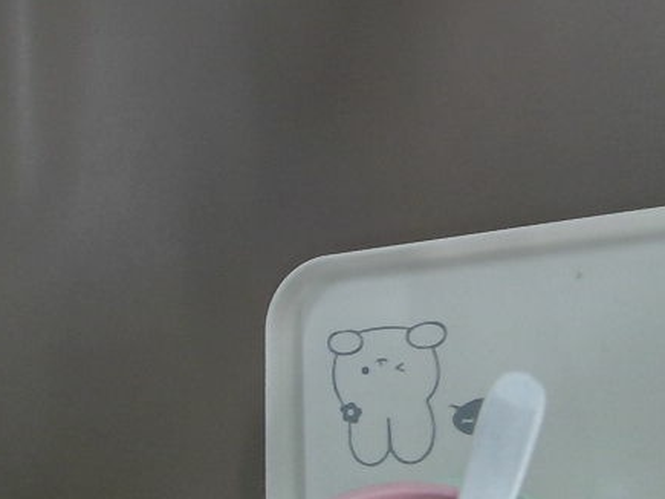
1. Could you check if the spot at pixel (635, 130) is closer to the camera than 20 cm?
No
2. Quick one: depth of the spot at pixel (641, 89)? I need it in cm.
31.5
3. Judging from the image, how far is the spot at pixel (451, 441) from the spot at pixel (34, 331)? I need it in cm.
26.9
